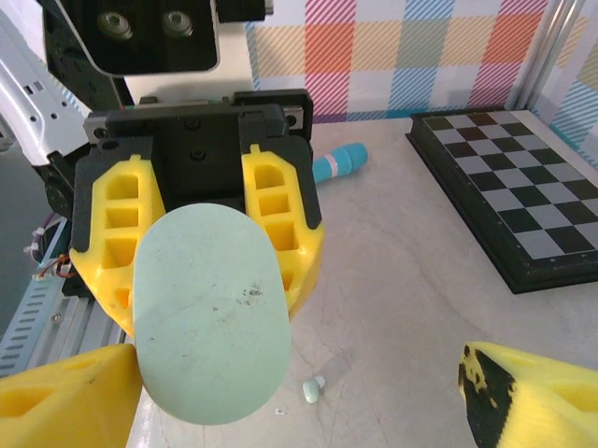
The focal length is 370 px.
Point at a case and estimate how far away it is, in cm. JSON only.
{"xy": [210, 313], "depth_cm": 9.3}
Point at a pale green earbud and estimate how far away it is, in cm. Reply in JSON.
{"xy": [313, 387], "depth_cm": 35.0}
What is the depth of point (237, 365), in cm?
9.0
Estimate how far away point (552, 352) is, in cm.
38.0
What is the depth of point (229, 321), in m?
0.094
